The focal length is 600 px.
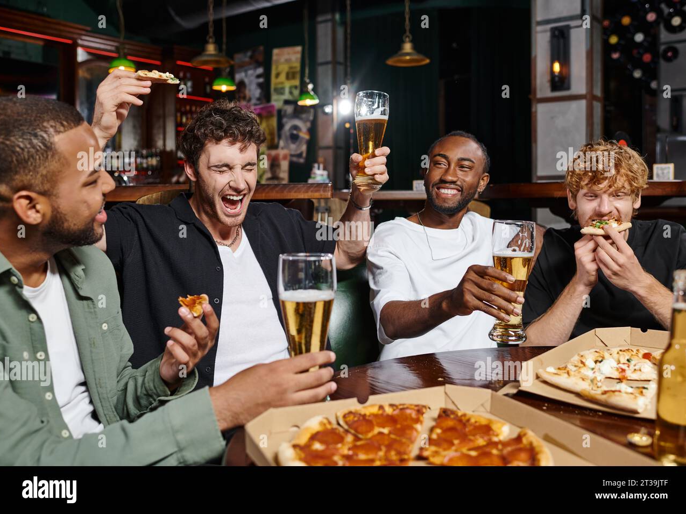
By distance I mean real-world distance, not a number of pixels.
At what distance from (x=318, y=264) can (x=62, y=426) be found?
0.63m

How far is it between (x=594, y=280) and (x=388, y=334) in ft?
2.21

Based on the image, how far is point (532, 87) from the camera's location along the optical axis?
700cm

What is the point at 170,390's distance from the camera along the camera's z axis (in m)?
1.39

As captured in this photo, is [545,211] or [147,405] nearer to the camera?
[147,405]

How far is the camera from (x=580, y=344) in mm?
1481

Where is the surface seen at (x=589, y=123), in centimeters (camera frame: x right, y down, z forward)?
(277, -150, 675)

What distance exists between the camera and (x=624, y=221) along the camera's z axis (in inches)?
82.8

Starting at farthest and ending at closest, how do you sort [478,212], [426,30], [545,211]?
1. [426,30]
2. [545,211]
3. [478,212]

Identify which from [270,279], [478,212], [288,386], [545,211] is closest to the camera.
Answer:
[288,386]

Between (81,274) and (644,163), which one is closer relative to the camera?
(81,274)

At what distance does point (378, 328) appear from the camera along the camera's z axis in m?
2.05

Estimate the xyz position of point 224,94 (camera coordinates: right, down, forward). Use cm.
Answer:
(-209, -286, 1055)

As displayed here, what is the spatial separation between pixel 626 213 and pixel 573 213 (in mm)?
209

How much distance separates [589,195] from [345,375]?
1.20 meters

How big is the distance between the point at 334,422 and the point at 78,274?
733 mm

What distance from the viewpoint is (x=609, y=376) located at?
130cm

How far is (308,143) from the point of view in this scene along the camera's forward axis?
10.0 metres

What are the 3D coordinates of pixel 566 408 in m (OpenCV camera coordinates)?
(0.42, 0.29, 1.14)

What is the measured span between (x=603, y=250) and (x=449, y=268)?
0.63 metres

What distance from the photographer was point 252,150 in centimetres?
209

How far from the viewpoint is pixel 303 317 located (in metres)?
1.11

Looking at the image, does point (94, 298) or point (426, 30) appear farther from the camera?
point (426, 30)
